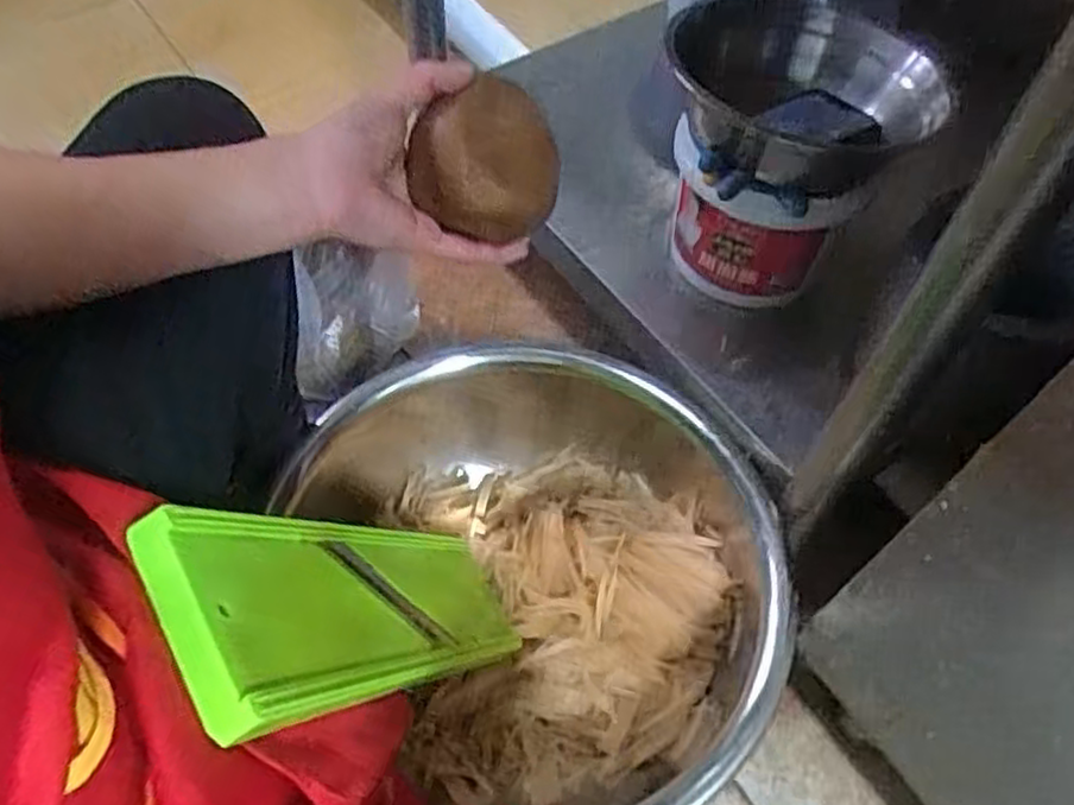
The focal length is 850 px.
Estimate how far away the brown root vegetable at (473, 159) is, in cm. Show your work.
Opposite edges: (481, 73), (481, 242)
Real span ≈ 11.0 cm
Apparent span = 242 − 73 = 169 px
Depth = focal length × real span / apparent span = 850 × 11.0 / 169 = 55.3 cm
